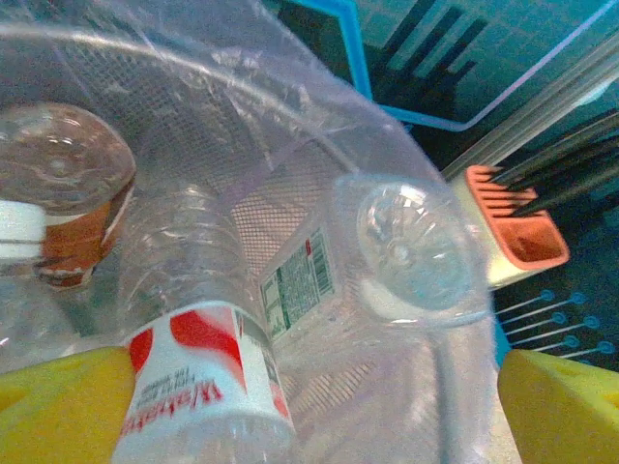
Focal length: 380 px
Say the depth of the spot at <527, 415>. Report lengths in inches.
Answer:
approximately 3.2 inches
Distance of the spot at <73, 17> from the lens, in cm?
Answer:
approximately 14.8 centimeters
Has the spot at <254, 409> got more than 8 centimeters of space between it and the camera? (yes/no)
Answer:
yes
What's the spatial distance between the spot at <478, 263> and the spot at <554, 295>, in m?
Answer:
approximately 0.526 meters
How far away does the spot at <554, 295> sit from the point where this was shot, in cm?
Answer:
approximately 58.3 centimeters
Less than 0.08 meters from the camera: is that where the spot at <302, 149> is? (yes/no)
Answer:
no
